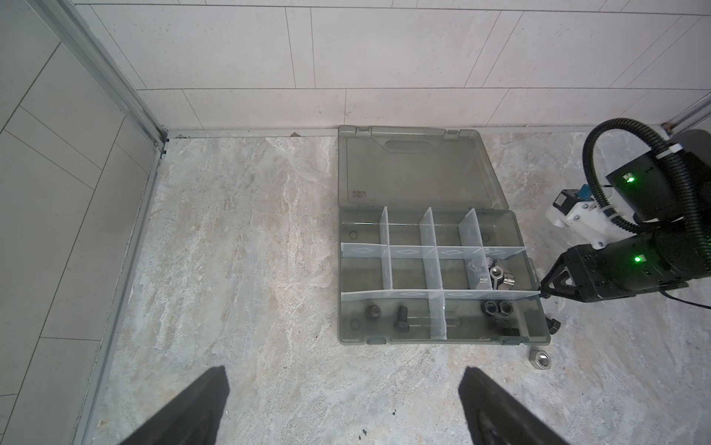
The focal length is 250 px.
Question: Depth to the lid near (x=416, y=170), please.
A. 50.3 cm B. 26.7 cm C. 7.5 cm D. 14.1 cm
Answer: A

Question: How far apart are point (x=143, y=267) and the lid near (x=416, y=170) in real space, point to point?
A. 80.8 cm B. 127.8 cm C. 32.3 cm D. 51.0 cm
Answer: D

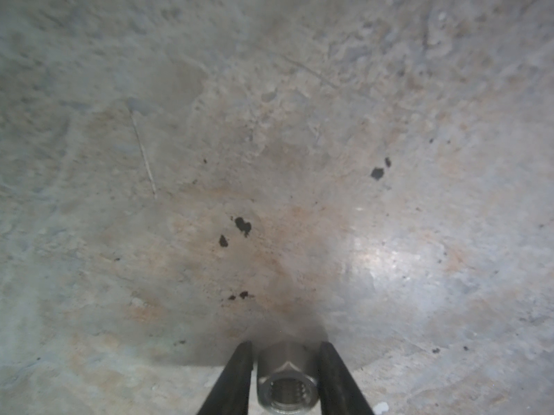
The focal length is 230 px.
Question: Depth to the table near (x=285, y=144), please.
A. 7.2 cm B. 11.5 cm
Answer: A

Question: How far apart are the hex nut near (x=286, y=381) and the table near (x=285, y=144) in real space, point to point?
A. 8.3 cm B. 15.4 cm
Answer: A

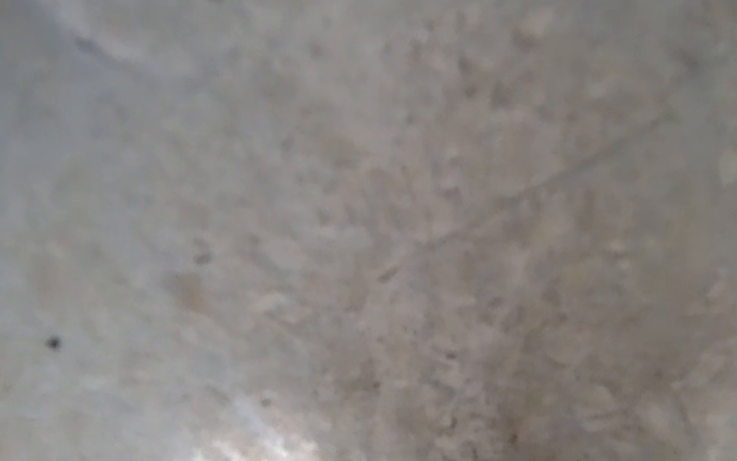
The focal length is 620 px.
Question: Depth to point (x=483, y=453), please.
A. 28.7 cm B. 13.8 cm C. 3.2 cm D. 6.7 cm
Answer: D

Question: How far apart are point (x=117, y=265) and point (x=183, y=324) in real space, point to point (cm)?
Answer: 0.8 cm

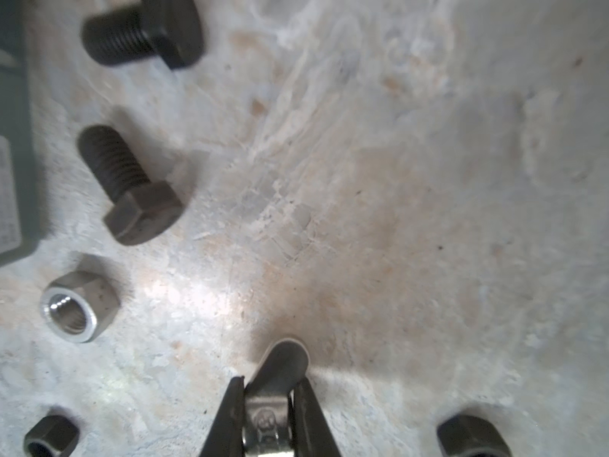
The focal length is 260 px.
Question: Depth to the silver wing nut near (x=282, y=366), please.
A. 8.6 cm B. 5.5 cm C. 13.2 cm D. 20.5 cm
Answer: A

Question: How far apart are the silver wing nut near (x=282, y=366) and point (x=1, y=48) in real space, point to point?
A. 25.5 cm B. 52.1 cm C. 12.5 cm
Answer: C

